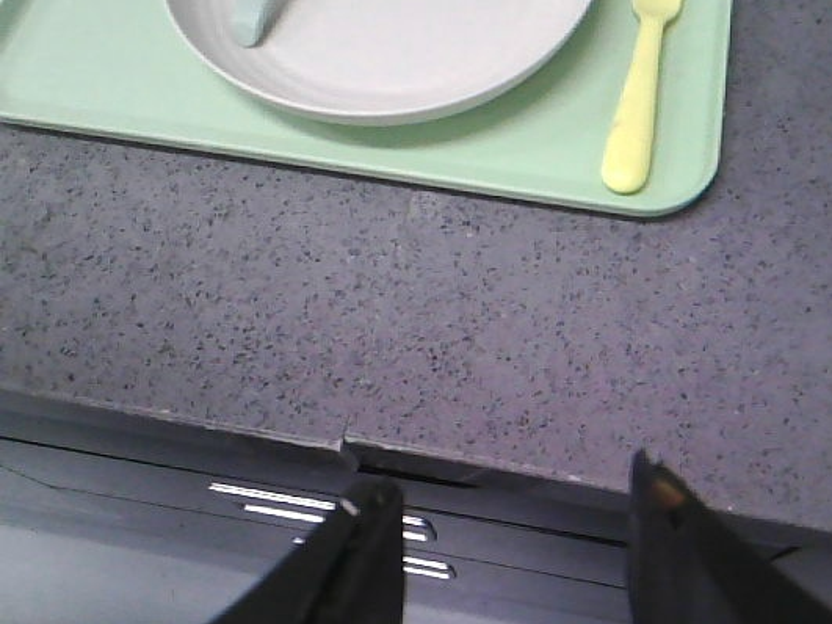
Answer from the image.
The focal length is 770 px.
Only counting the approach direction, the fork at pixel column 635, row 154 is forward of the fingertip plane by 26.9 centimetres.
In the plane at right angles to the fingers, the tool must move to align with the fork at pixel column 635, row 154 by 6.0 centimetres right and 1.7 centimetres up.
